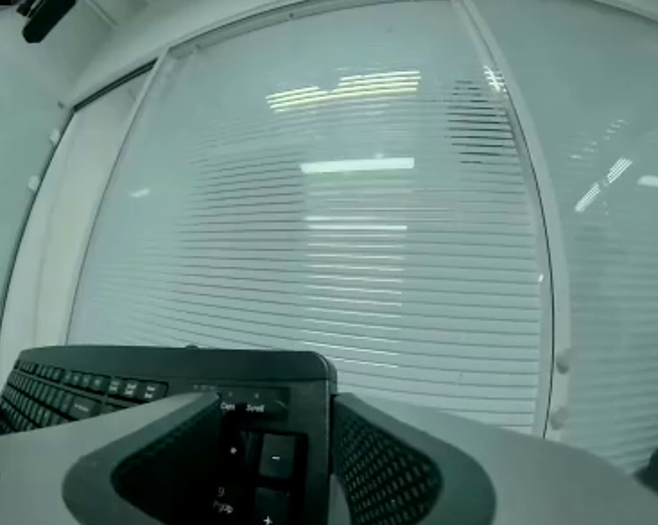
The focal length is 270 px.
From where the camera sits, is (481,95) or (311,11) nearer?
(481,95)

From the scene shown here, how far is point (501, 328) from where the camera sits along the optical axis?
0.420 m

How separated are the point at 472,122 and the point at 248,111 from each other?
0.580 metres

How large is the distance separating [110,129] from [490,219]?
1526 mm

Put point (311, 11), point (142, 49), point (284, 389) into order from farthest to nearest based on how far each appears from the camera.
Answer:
point (142, 49)
point (311, 11)
point (284, 389)

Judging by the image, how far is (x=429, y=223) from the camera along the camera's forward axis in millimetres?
495

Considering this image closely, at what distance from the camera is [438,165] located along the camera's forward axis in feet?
1.714

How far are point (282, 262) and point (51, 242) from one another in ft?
4.066

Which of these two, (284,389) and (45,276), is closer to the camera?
(284,389)

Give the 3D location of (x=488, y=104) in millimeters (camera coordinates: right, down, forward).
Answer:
(374, -353, 536)

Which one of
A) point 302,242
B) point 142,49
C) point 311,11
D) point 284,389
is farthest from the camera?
point 142,49

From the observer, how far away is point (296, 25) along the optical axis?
783 mm

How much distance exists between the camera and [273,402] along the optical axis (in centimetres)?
10.1

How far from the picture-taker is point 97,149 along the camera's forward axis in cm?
94.0

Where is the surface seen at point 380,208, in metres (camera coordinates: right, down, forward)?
(0.102, -0.104, 0.523)

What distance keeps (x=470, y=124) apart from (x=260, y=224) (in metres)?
0.511

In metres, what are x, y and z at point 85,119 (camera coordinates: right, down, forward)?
(-1.402, -0.866, 1.082)

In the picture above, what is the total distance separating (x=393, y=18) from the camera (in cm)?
69.3

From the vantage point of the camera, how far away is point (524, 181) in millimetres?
473

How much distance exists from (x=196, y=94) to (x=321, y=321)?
885mm

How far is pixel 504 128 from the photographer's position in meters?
0.512

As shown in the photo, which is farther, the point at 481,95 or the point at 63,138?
the point at 63,138

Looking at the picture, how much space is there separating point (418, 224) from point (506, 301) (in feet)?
0.670
